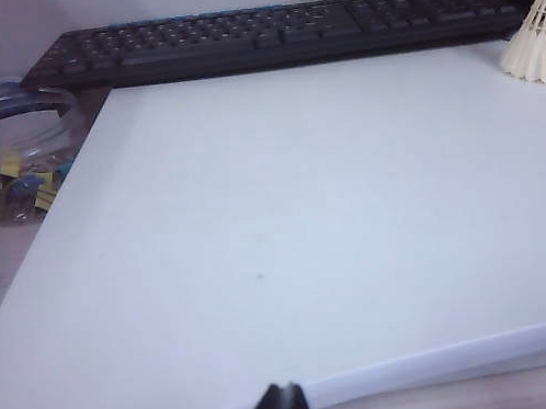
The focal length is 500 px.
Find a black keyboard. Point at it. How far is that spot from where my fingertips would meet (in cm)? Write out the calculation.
Where the fingertips would meet: at (287, 399), depth ≈ 9.5 cm
Black keyboard: at (273, 33), depth ≈ 44.5 cm
Ahead = object depth - fingertip depth = 44.5 - 9.5 = 35.0 cm
Right of the fingertips ≈ -4.6 cm
Down from the fingertips ≈ -18.6 cm
Straight-line distance = sqrt(ahead^2 + right^2 + down^2) = sqrt(35.0^2 + (-4.6)^2 + (-18.6)^2) = 39.9 cm
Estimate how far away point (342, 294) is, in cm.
22.6
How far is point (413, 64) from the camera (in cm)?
43.8
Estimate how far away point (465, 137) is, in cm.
33.1
